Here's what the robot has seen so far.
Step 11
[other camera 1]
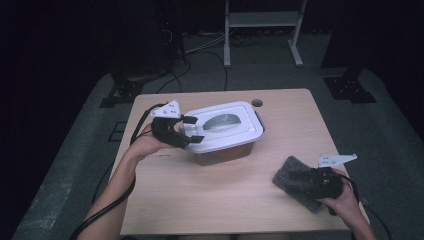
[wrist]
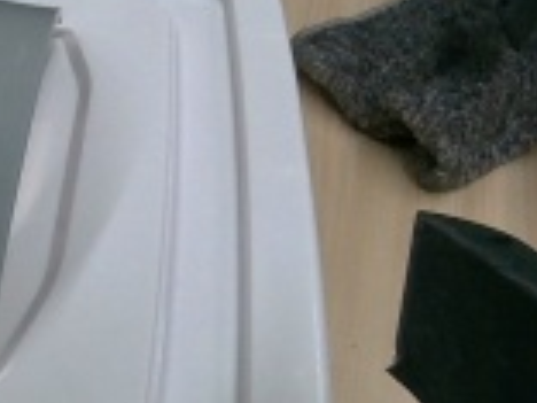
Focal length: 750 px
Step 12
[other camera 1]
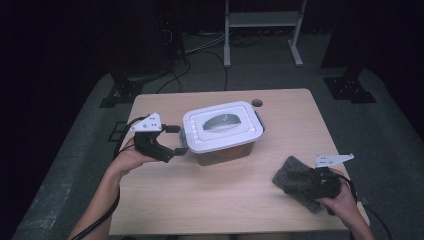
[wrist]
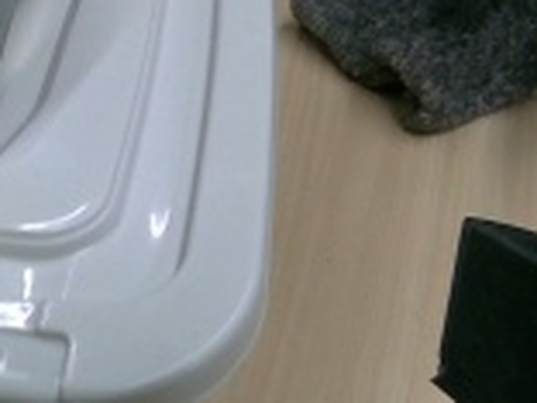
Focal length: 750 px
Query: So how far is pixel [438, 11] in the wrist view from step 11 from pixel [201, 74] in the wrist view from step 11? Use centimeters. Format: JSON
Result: {"result_cm": 26.4}
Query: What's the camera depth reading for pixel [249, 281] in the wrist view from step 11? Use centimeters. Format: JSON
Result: {"result_cm": 17.4}
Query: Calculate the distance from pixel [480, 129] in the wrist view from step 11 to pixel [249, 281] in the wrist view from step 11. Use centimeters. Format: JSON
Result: {"result_cm": 24.5}
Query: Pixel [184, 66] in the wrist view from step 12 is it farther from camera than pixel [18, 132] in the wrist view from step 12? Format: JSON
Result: {"result": true}
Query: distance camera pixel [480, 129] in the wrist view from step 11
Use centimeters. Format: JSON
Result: {"result_cm": 39.0}
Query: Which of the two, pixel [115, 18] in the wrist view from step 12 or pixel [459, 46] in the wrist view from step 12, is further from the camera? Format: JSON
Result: {"result": "pixel [459, 46] in the wrist view from step 12"}
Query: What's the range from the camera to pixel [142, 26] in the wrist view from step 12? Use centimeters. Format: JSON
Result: {"result_cm": 22.7}
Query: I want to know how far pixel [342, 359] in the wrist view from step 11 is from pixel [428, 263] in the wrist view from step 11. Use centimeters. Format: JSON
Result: {"result_cm": 22.5}
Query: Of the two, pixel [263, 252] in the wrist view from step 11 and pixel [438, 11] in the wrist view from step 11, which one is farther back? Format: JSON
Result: {"result": "pixel [438, 11] in the wrist view from step 11"}
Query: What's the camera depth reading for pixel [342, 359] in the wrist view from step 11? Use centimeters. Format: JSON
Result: {"result_cm": 31.9}
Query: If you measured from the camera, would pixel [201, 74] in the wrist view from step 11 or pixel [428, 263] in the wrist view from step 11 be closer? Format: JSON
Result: {"result": "pixel [428, 263] in the wrist view from step 11"}
